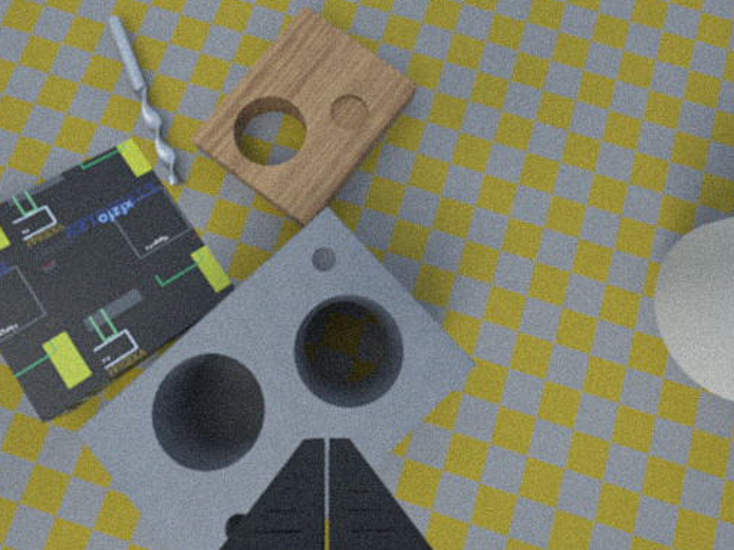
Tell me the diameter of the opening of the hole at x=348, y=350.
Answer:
Approx. 1.3 inches
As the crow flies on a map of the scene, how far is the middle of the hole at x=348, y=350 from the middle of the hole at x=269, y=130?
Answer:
Approx. 3.7 inches
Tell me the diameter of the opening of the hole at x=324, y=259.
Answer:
Approx. 0.3 inches
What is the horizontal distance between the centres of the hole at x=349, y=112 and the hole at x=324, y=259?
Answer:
Approx. 2.7 inches
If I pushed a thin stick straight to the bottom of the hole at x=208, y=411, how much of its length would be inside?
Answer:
Approx. 1.6 inches
